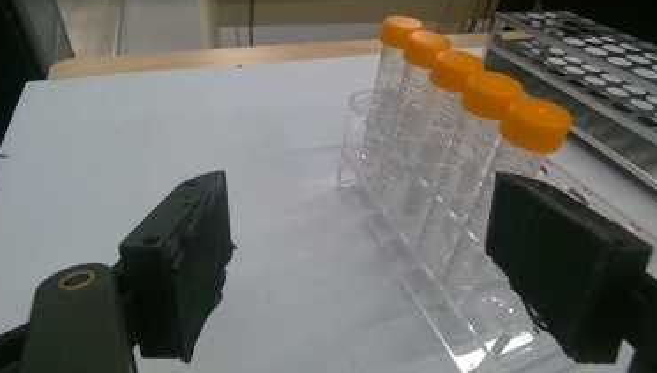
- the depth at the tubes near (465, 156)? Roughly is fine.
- Around 7 inches
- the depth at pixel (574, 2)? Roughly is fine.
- Around 52 inches
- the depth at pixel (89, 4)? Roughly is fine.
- Around 102 inches
